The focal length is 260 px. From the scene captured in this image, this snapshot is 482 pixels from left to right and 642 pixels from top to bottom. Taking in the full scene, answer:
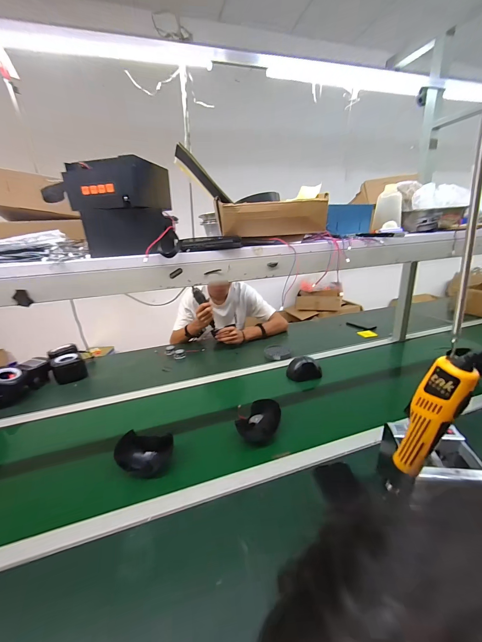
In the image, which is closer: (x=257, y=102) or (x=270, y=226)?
(x=270, y=226)

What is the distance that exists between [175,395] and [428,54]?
171.6 centimetres

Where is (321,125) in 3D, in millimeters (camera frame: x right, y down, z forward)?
(351, -852, 1152)

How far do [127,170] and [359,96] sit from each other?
117.6 cm

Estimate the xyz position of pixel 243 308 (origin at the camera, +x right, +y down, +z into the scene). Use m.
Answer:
(0.014, -0.069, 1.501)

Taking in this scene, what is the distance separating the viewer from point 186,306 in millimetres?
1443

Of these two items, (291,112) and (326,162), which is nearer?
(291,112)

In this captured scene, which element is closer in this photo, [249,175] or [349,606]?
[349,606]

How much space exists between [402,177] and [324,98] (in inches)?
23.42

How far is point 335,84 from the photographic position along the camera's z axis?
3.442ft

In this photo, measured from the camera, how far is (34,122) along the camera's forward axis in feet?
2.651

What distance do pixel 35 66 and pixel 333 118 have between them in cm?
106.6

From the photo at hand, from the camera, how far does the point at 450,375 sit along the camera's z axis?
29.1 cm

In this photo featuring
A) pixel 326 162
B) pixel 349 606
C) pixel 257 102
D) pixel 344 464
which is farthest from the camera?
pixel 326 162

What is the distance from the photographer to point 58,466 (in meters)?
0.816

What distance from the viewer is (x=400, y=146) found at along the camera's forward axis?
3.575 feet

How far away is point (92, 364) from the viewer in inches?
47.99

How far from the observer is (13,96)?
766 mm

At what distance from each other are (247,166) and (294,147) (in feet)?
0.750

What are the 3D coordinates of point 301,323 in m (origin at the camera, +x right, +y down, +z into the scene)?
(0.370, 0.018, 1.607)

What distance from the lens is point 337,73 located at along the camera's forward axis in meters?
1.023

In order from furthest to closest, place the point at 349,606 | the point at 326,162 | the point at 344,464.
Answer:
the point at 326,162 > the point at 344,464 > the point at 349,606

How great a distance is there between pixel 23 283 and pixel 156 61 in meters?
0.888
